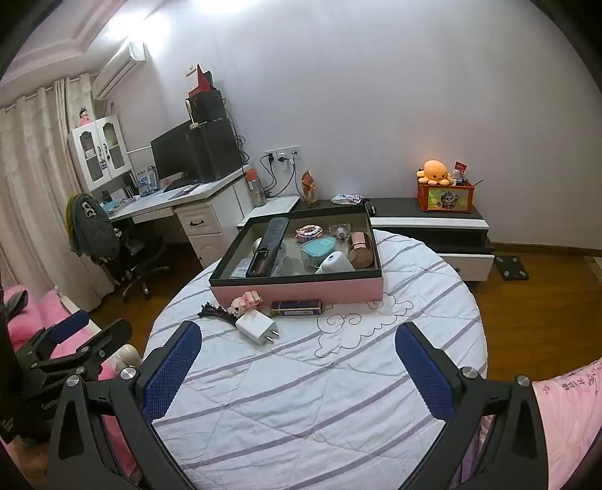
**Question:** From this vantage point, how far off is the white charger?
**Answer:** About 0.330 m.

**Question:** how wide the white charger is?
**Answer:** About 0.057 m.

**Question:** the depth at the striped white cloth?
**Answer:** About 0.221 m.

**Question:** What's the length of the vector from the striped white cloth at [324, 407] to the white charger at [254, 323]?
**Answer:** About 0.160 m.

